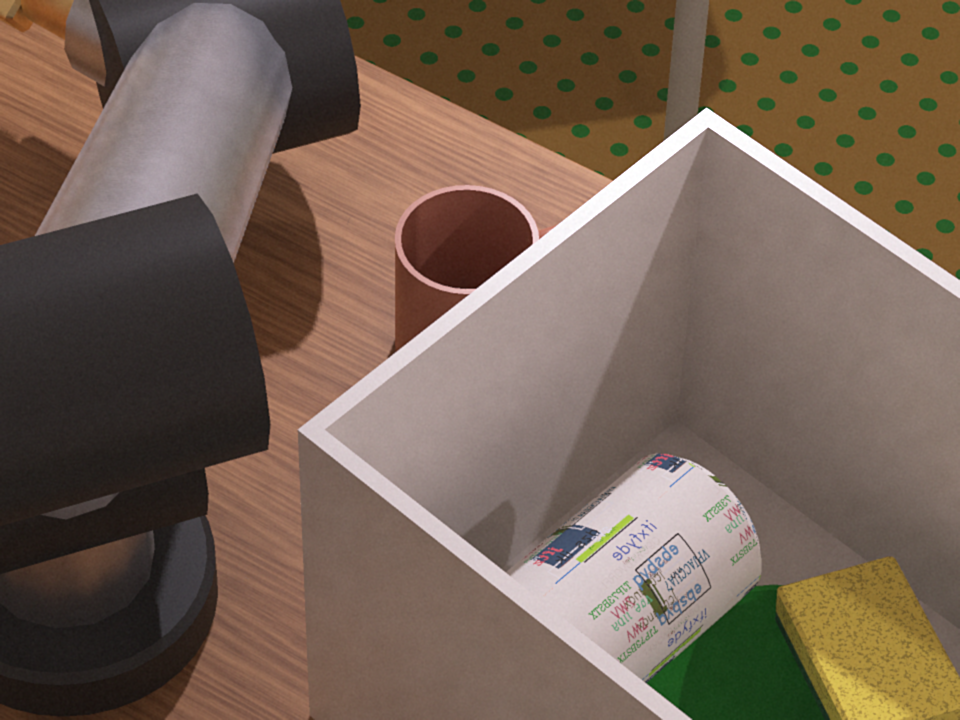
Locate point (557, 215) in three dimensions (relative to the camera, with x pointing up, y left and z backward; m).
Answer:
(0.077, -0.041, -1.712)

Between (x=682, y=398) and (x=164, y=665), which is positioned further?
(x=682, y=398)

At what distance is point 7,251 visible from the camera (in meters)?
1.225

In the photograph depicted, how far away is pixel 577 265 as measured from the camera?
143.3cm

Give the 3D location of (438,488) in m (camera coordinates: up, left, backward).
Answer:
(-0.058, 0.019, -1.456)

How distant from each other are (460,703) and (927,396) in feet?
0.850

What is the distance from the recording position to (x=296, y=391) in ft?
5.357

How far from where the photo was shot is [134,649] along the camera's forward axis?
1490 millimetres

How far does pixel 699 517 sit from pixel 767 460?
161 mm

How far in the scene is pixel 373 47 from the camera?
297.4 cm

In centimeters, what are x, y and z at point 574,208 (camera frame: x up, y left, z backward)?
(8.1, -5.1, -171.5)

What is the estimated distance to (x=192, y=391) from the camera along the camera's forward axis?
1210 millimetres

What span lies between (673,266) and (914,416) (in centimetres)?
13.6

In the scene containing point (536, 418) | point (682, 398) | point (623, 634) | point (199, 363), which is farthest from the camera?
point (682, 398)

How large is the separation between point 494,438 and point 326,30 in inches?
10.01

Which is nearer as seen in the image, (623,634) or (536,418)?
(623,634)

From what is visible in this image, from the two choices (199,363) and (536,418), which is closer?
(199,363)

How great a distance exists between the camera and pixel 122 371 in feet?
3.939

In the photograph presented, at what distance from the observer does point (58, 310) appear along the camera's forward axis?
3.934 ft

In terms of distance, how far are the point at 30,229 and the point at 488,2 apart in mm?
1365

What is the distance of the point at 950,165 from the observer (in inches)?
113.95

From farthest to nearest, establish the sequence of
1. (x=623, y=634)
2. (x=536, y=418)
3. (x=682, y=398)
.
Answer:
(x=682, y=398)
(x=536, y=418)
(x=623, y=634)

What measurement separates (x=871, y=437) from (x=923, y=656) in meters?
0.118
